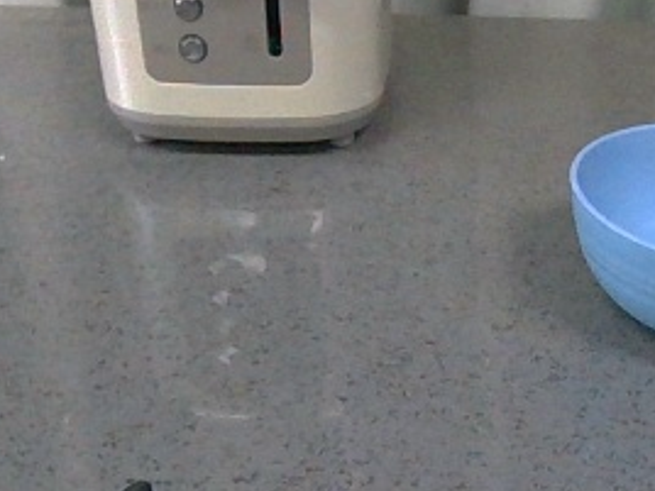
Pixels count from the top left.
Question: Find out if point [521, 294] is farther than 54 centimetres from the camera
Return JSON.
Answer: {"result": false}

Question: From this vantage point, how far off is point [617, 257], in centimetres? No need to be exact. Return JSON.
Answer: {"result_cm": 35}

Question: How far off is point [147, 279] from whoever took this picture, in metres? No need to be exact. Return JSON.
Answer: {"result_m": 0.43}

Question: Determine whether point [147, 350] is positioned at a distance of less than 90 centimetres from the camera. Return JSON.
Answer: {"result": true}

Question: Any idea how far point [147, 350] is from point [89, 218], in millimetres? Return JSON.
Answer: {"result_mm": 121}

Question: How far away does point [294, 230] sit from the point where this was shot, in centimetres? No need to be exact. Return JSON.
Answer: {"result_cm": 47}

